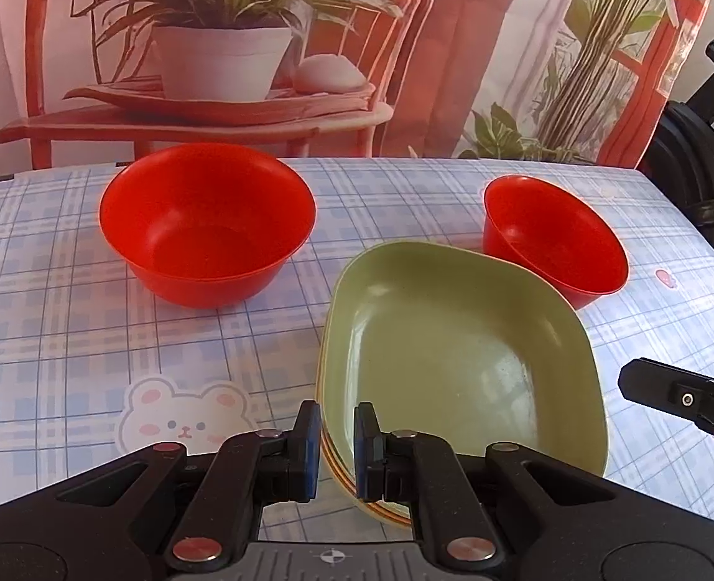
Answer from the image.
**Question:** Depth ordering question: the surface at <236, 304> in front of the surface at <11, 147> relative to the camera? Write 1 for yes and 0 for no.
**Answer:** 1

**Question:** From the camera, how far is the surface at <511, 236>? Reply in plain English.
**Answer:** Estimated at 341 mm.

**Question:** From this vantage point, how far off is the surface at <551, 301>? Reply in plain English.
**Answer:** Maybe 246 mm.

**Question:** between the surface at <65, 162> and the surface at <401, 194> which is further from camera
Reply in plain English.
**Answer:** the surface at <65, 162>

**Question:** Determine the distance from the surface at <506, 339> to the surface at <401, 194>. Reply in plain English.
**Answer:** It comes to 160 mm.

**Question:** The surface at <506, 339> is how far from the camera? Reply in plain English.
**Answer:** It's roughly 252 mm from the lens.

